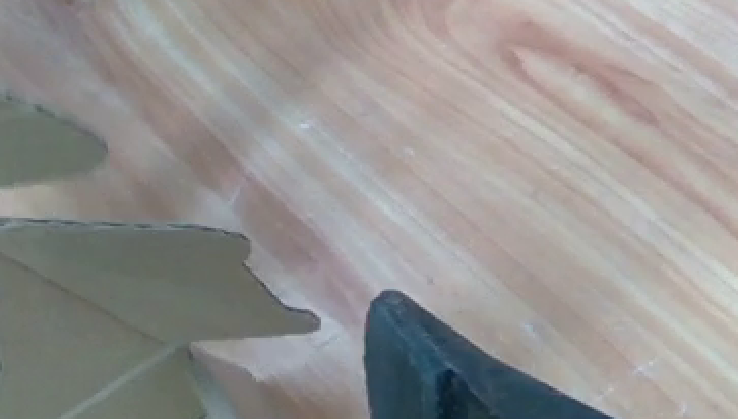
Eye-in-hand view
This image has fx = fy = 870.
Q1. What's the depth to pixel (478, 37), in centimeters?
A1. 28.4cm

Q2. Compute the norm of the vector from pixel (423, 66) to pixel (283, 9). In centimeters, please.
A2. 5.4cm

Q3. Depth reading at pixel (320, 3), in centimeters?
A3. 29.8cm

